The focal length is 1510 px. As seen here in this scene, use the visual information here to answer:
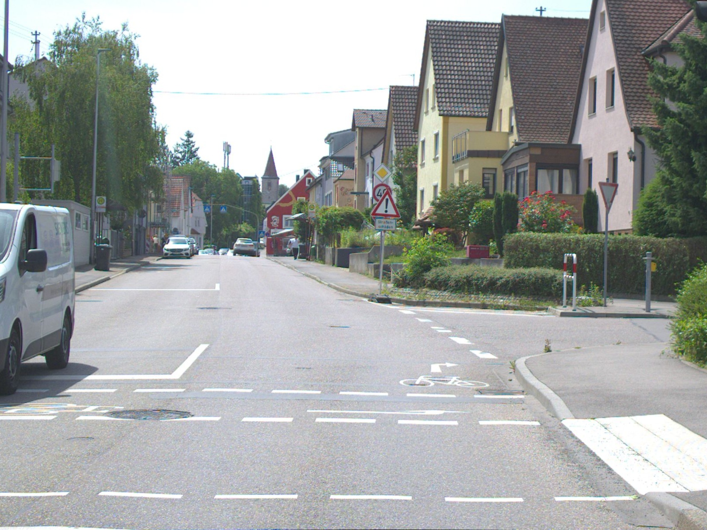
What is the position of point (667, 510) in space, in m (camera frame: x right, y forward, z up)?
(1.83, 8.81, -1.42)

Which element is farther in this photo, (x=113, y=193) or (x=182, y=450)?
(x=113, y=193)

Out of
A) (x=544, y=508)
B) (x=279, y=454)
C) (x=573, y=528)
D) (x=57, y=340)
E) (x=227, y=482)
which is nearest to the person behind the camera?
(x=573, y=528)

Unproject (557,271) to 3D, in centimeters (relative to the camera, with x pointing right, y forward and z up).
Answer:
(578, 4286, -18)

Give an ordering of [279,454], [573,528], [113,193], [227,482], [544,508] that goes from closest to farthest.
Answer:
[573,528] → [544,508] → [227,482] → [279,454] → [113,193]

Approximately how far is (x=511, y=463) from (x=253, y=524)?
302cm

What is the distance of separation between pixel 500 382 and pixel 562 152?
123 feet

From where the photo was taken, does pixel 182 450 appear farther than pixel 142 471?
Yes

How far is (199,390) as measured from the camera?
16272 millimetres

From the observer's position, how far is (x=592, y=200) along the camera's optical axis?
5202 centimetres

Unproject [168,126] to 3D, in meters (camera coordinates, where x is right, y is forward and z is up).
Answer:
(-9.10, 74.60, 6.76)

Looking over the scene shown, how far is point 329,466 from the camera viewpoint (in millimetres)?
10892

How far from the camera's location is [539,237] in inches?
1738

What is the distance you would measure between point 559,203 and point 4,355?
105 feet

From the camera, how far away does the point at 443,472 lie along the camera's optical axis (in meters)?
10.7

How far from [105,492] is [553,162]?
45854 millimetres

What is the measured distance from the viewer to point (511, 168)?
67.8 m

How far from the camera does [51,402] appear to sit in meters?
15.4

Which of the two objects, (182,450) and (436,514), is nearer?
(436,514)

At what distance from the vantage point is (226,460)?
11.2m

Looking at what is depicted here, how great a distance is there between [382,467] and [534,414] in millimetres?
3906

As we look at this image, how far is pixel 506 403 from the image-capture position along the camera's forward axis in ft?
51.8

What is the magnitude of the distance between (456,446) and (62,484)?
11.3ft
